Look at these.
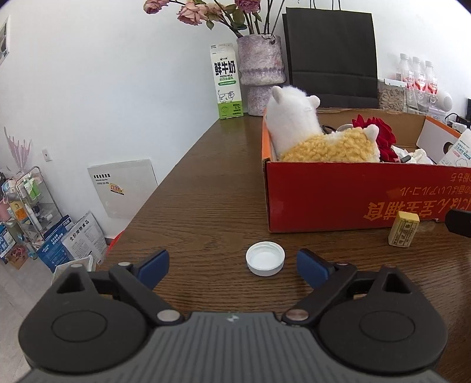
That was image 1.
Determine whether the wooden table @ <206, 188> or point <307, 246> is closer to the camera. Point <307, 246>.
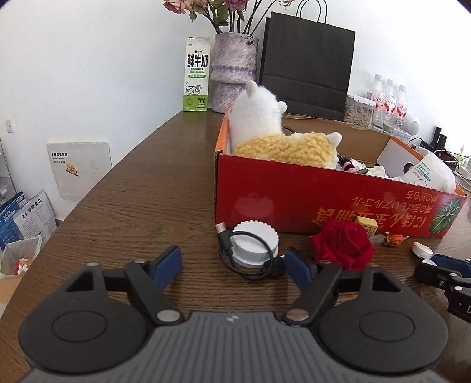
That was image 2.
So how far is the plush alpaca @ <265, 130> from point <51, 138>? 43.1 in.
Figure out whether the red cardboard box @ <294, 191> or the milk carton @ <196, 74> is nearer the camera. The red cardboard box.
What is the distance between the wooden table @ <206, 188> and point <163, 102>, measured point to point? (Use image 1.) 23.8 in.
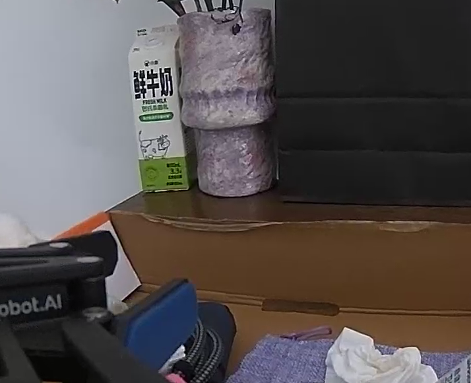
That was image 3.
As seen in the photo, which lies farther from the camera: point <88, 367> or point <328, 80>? Point <328, 80>.
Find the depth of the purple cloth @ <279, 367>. 11.0 in.
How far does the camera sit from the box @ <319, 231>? 13.2 in.
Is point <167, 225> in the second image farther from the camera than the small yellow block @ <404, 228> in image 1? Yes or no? Yes.
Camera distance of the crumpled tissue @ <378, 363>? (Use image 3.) 9.8 in.
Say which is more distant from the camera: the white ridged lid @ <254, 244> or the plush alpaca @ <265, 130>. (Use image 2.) The plush alpaca.
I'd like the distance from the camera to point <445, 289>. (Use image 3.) 12.3 in.
